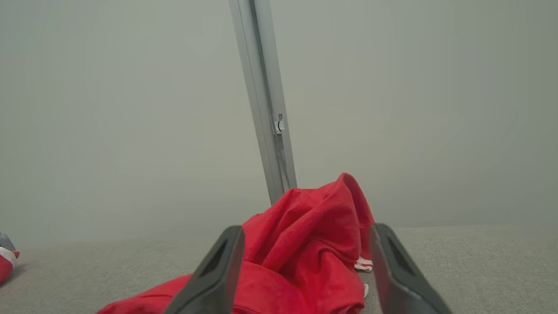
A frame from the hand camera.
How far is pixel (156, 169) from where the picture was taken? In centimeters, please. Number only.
79.4
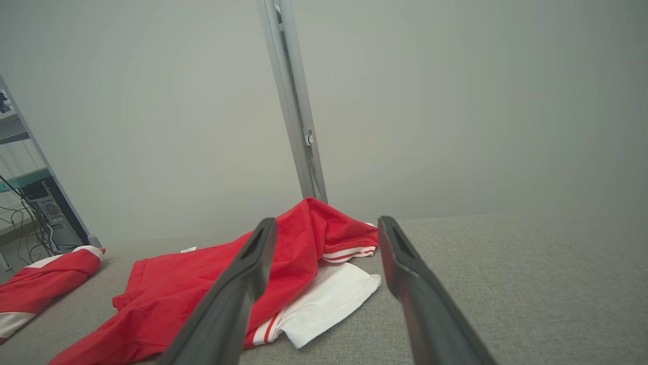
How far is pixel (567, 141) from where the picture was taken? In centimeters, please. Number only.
54.0
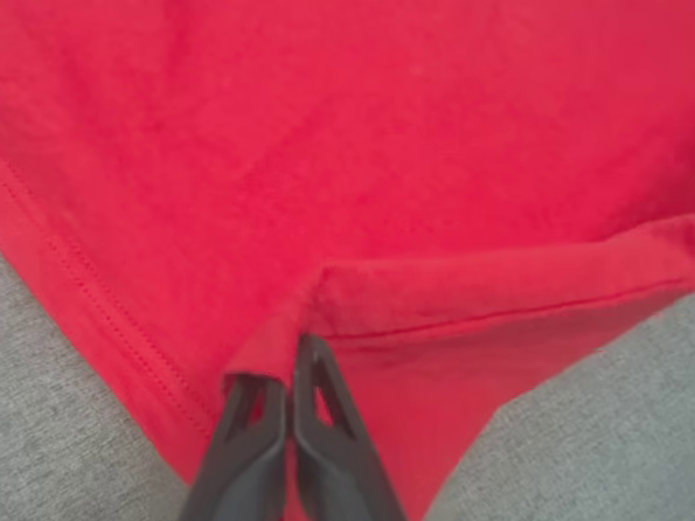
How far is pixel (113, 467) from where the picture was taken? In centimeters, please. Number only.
14.8
